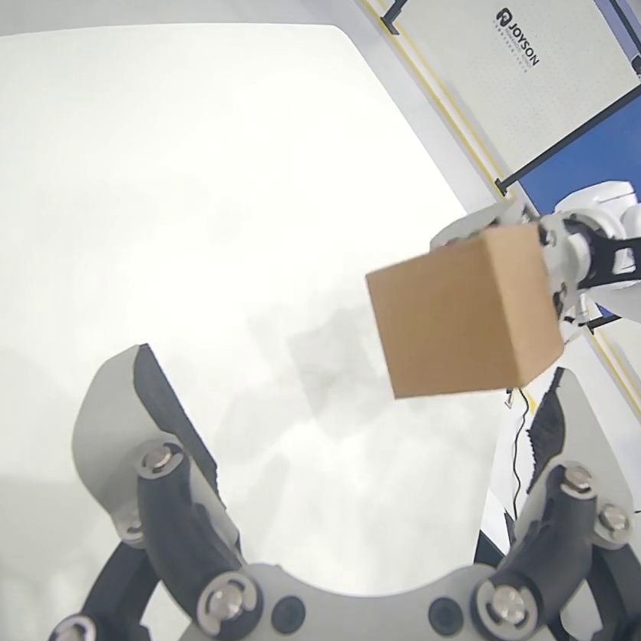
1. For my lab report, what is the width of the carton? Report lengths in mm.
106 mm
